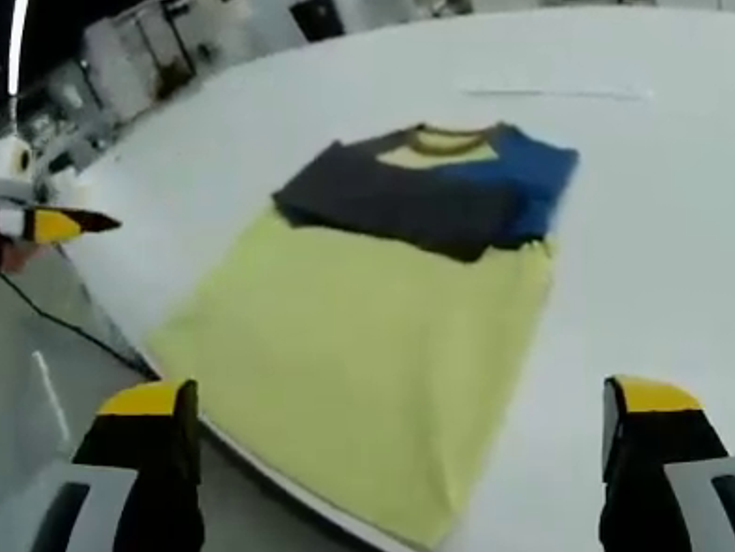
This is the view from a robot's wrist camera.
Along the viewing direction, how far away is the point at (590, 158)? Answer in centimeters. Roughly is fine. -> 36 cm
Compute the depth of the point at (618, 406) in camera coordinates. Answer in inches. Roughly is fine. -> 3 in
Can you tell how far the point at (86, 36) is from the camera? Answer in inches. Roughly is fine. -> 177 in
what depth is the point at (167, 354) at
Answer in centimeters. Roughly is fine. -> 38 cm
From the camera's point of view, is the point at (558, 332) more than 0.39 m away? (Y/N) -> N
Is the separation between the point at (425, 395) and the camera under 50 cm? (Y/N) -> Y
